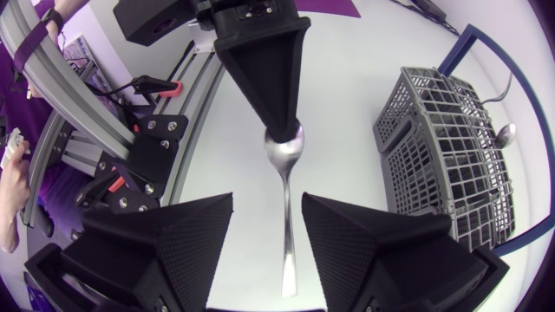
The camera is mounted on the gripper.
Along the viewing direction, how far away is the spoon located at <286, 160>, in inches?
5.4 in
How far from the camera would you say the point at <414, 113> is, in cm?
16.2 cm
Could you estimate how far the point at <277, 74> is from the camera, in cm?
10.3 cm
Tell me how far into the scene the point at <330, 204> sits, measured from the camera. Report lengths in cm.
9.0 cm
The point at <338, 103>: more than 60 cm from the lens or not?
No
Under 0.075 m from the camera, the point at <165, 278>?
Yes
